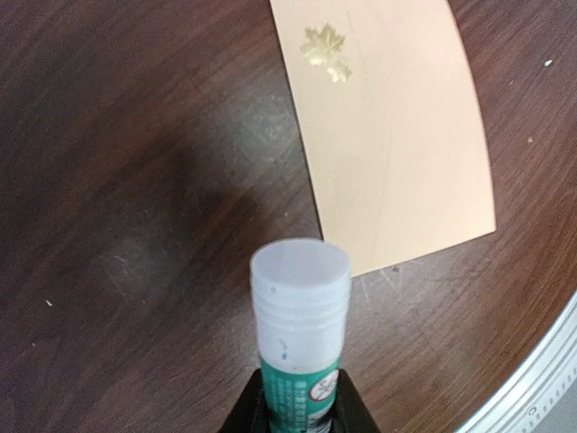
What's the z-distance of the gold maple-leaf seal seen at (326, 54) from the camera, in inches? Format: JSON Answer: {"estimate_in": 5.3}
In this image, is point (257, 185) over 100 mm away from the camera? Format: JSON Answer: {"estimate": true}
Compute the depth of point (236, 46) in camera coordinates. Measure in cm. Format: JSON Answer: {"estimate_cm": 12.9}
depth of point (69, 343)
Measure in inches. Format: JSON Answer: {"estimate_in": 5.3}
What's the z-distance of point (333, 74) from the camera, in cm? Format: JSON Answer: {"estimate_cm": 13.6}
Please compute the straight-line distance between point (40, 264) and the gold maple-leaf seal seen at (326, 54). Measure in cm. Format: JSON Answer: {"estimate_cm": 19.1}
